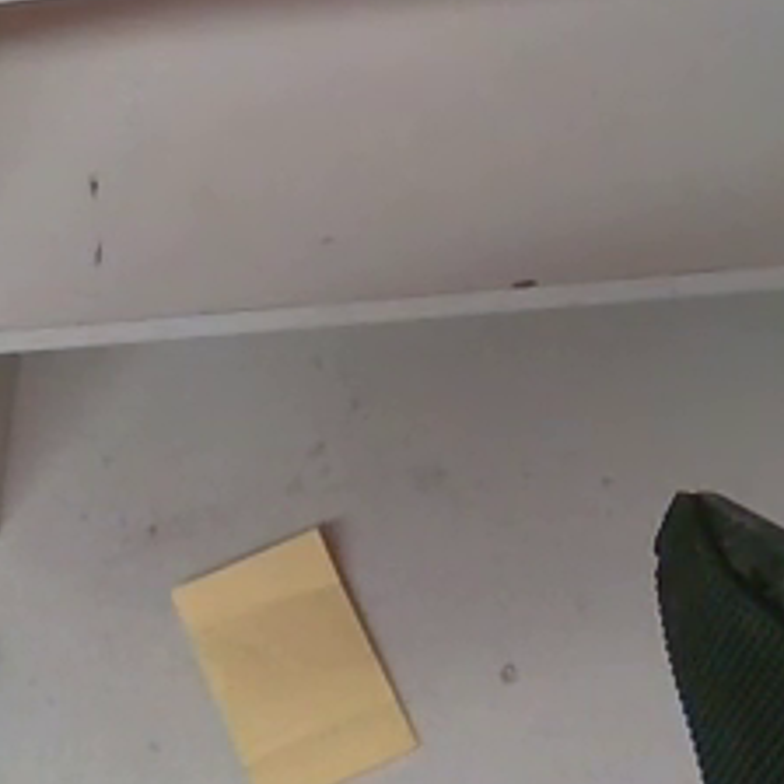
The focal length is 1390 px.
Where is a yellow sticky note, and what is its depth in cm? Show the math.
Pixel: (299, 684)
Opposite edges: (247, 560), (342, 782)
Apparent span = sqrt((342 - 247)**2 + (782 - 560)**2) = 241 px
Physical span ~ 7.5 cm
Depth = focal length * physical span / apparent span = 1390 * 7.5 / 241 = 43.3 cm
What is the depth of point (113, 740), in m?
0.43
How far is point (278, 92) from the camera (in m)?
0.40
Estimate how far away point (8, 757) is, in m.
0.44
